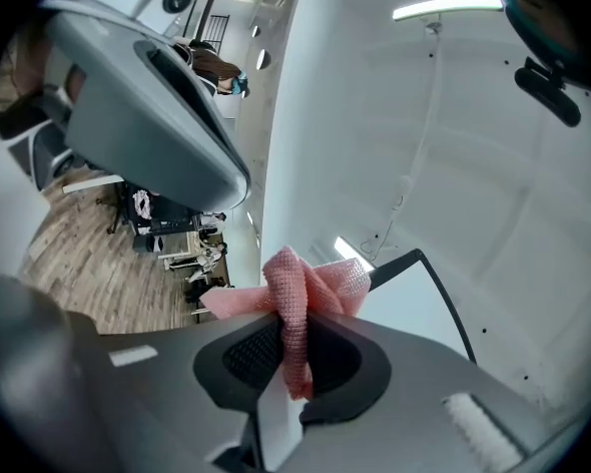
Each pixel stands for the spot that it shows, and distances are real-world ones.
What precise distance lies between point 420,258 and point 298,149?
236.6 cm

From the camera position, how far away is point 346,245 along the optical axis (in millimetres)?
1938

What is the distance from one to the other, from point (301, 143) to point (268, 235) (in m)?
1.810

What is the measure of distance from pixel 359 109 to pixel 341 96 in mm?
379

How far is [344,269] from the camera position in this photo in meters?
0.113

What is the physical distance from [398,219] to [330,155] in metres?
1.583

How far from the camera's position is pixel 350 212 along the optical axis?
2865mm

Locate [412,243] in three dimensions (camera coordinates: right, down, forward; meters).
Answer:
(1.741, 0.105, 1.927)

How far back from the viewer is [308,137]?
2092 mm

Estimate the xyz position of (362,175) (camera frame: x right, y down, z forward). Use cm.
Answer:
(117.3, -106.5, 241.9)

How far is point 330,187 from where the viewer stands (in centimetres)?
291.8

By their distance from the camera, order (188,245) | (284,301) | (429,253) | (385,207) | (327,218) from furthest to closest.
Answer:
(327,218) → (188,245) → (385,207) → (429,253) → (284,301)

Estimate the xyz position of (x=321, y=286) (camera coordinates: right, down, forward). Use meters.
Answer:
(0.019, 0.037, 0.108)

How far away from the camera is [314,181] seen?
8.873 ft

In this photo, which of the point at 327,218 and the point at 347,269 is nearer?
the point at 347,269

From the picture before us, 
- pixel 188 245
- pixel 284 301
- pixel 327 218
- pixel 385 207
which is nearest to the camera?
pixel 284 301

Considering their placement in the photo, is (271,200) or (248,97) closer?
(271,200)

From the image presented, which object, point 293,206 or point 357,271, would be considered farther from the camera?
point 293,206

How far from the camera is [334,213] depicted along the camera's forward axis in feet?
10.584

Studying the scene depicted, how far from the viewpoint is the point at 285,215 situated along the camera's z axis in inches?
115.34

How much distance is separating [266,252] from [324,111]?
288.3cm

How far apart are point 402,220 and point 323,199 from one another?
1582 mm

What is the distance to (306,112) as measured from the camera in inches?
70.91
